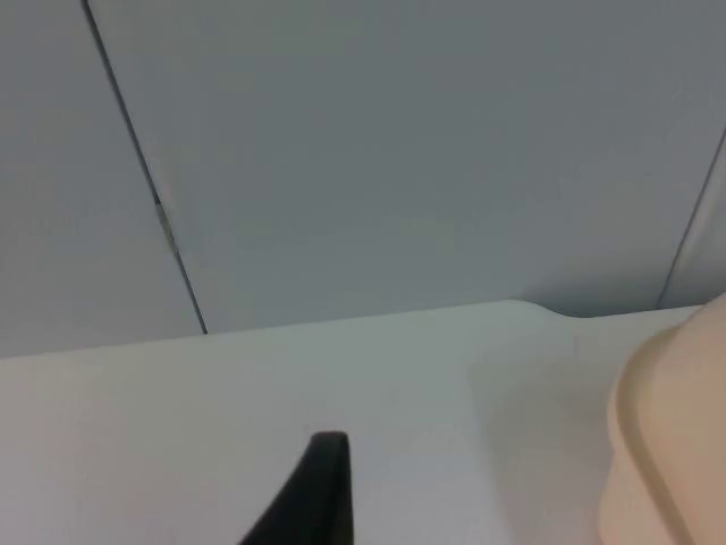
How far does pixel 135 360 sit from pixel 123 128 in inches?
8.35

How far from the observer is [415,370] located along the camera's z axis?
1.793 ft

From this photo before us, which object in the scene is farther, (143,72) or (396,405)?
(396,405)

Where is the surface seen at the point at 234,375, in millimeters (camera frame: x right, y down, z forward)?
(-105, 72, 552)

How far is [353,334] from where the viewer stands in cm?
57.6

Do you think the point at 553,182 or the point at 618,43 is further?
the point at 553,182

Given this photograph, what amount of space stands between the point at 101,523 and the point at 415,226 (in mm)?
299

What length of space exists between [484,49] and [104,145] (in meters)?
0.241

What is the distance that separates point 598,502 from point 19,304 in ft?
1.452

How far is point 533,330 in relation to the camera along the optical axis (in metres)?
0.570

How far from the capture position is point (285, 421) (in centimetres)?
51.9

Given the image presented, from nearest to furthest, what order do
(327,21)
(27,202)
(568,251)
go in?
1. (327,21)
2. (27,202)
3. (568,251)

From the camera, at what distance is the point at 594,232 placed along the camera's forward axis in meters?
0.547

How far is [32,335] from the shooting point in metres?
0.561

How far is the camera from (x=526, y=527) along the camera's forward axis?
0.455m

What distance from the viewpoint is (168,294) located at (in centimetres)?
54.4

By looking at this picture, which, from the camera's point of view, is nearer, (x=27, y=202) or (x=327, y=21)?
(x=327, y=21)

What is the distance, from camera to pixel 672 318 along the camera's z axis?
57.5 cm

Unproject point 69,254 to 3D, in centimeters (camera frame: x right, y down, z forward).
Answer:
(-21.3, -2.2, 50.2)

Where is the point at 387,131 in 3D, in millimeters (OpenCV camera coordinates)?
(13, -100, 454)

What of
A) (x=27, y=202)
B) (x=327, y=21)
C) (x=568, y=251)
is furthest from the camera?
(x=568, y=251)

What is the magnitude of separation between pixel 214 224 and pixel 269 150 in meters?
0.076

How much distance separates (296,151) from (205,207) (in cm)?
7.8
